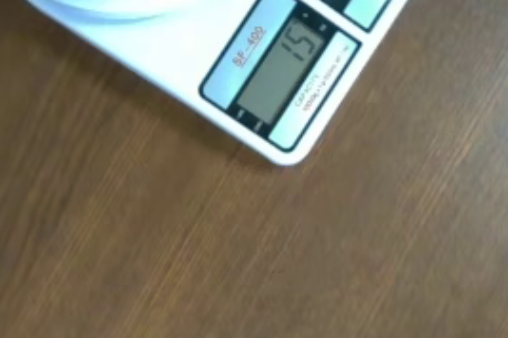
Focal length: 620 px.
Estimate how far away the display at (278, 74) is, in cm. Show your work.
Actual size ≈ 5.2 cm
Opposite edges: (253, 113), (309, 27)
Size in pixels = √((309 − 253)² + (113 − 27)²) = 103 px
Distance = focal length × actual size ÷ size in pixels = 620 × 5.2 ÷ 103 = 31.3 cm
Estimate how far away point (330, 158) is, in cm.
32.4
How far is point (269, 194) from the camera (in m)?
0.323
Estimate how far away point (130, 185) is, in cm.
32.1
